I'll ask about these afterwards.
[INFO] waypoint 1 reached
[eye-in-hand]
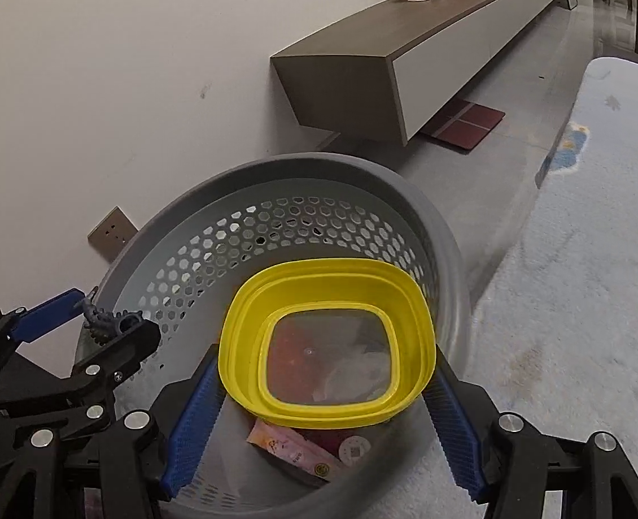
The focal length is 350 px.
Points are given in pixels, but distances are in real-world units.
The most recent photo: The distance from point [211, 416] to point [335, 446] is 30 cm.
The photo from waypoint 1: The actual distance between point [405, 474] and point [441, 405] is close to 5 cm.
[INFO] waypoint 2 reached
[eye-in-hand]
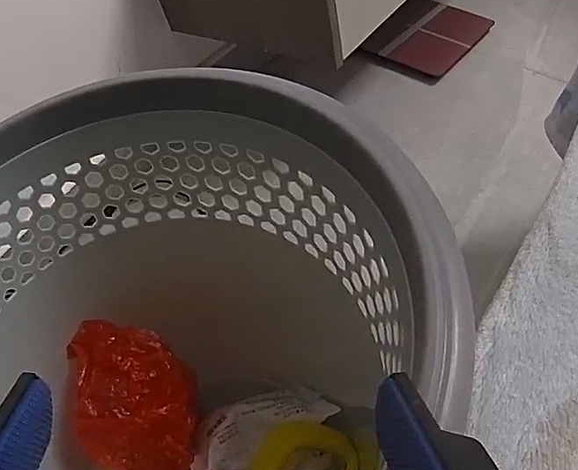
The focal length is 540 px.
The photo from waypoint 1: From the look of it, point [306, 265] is 14 cm from the camera.
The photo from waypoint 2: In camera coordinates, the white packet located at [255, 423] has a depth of 35 cm.
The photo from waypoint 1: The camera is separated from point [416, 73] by 60 cm.
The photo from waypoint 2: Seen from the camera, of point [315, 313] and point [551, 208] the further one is point [315, 313].
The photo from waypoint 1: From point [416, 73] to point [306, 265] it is 62 cm.
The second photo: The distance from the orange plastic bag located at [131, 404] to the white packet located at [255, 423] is 9 cm.
